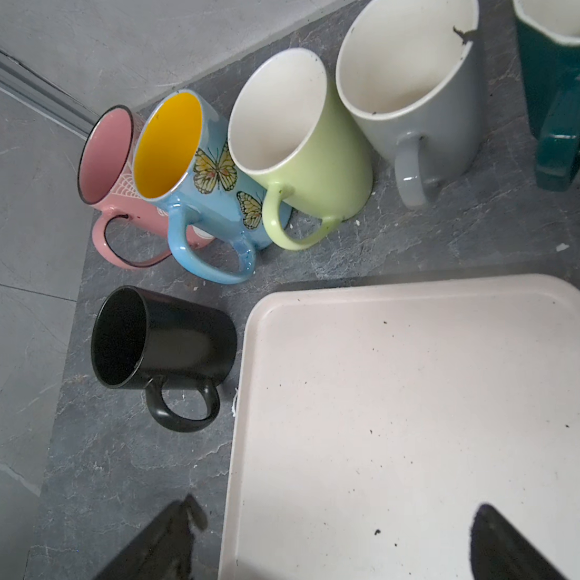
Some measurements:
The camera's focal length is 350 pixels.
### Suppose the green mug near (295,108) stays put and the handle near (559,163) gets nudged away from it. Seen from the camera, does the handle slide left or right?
right

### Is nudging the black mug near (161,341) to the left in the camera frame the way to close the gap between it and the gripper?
no

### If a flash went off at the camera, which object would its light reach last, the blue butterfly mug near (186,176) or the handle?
the blue butterfly mug

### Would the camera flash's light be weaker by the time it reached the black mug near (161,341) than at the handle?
yes

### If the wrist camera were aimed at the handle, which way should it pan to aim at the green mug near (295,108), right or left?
left

